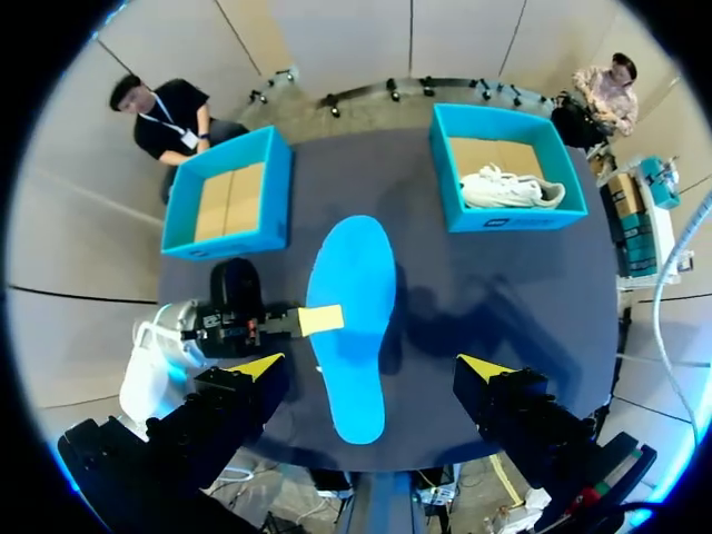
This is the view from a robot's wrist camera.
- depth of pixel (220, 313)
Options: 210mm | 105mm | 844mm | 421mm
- 210mm
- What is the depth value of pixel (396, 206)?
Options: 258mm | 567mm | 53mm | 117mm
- 567mm
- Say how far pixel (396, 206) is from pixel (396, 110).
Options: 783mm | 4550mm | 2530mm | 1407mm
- 1407mm
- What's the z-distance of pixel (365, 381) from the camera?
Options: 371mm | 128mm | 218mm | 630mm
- 218mm
